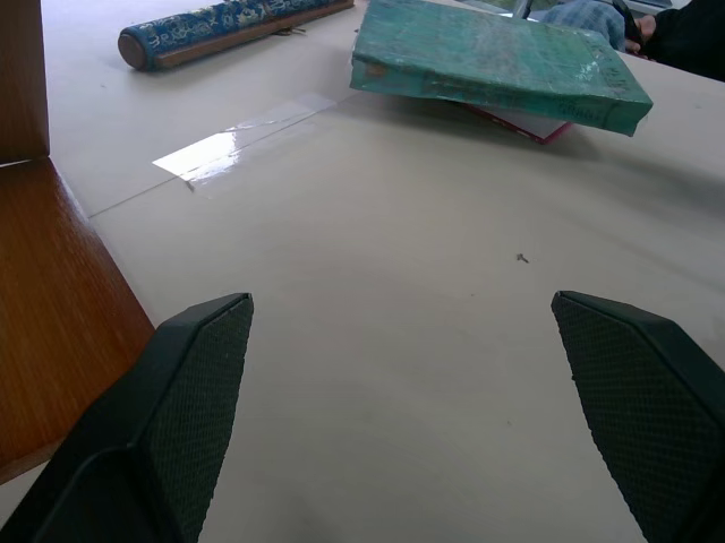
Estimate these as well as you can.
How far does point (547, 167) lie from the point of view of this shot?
It's 34.2 centimetres away.
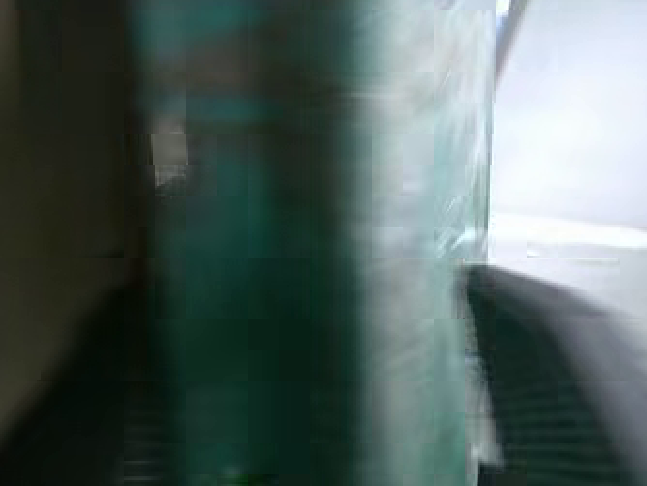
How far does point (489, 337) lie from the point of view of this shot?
It's 8.8 centimetres away.
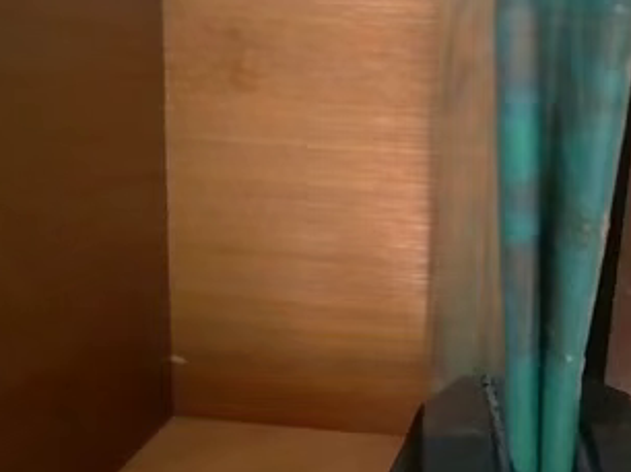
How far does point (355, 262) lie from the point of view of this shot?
It's 26.3 centimetres away.
